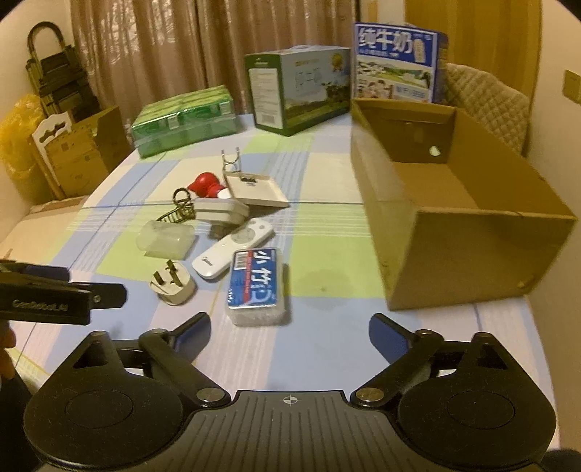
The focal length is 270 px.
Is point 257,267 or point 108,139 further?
point 108,139

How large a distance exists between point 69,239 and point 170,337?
0.498 metres

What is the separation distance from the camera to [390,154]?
1.550 feet

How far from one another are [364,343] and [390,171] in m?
0.163

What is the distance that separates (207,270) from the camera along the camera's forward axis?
30.9cm

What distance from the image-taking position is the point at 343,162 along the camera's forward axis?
49.6cm

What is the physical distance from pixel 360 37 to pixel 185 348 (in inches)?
28.95

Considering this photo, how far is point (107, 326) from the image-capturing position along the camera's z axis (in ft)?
0.886

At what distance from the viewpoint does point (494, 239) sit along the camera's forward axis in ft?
0.618

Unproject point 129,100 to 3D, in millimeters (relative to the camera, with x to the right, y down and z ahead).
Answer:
(-1085, -1025, 1396)

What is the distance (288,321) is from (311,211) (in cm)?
18.4

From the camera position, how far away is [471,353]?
0.067 m

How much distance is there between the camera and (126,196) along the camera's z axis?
483mm

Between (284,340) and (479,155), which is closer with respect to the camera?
(284,340)

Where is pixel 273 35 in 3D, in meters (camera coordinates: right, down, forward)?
(-0.088, -1.167, 1.124)

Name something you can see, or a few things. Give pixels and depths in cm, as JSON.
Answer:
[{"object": "cardboard box", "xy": [461, 251], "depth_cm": 20.1}]

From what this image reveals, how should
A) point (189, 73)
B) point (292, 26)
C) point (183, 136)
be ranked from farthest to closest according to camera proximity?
1. point (189, 73)
2. point (292, 26)
3. point (183, 136)

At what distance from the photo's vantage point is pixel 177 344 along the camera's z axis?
0.298ft
